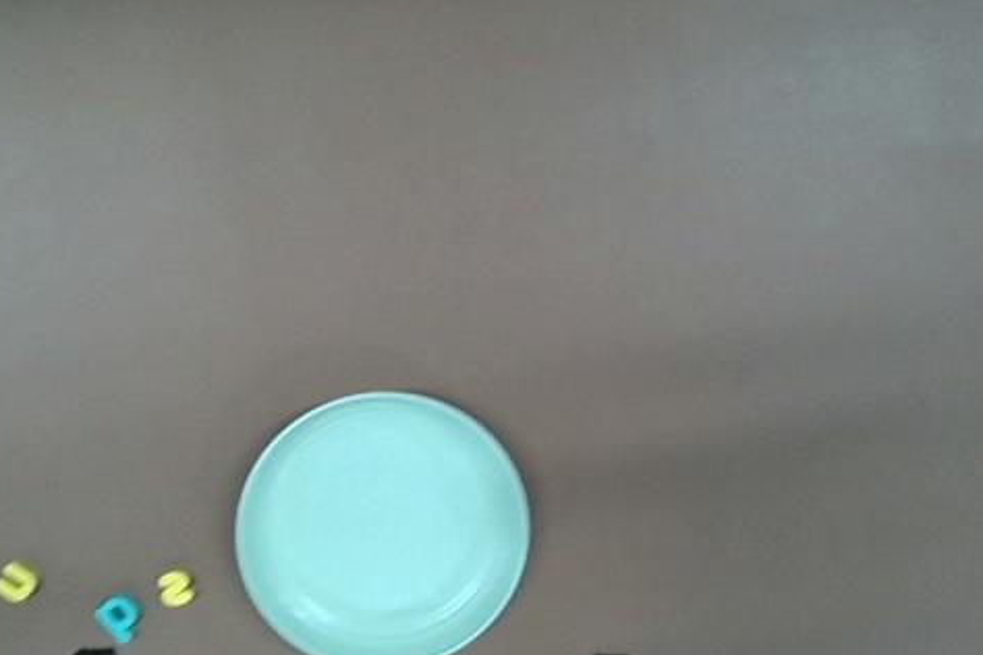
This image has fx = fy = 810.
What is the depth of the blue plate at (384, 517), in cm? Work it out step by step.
True size ≈ 19.8 cm
Edges: (237, 531), (527, 531)
Apparent size = 527 − 237 = 290 px
Distance = focal length × true size / apparent size = 810 × 19.8 / 290 = 55.3 cm
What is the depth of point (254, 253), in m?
0.54
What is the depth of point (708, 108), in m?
0.54
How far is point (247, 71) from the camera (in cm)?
52.1
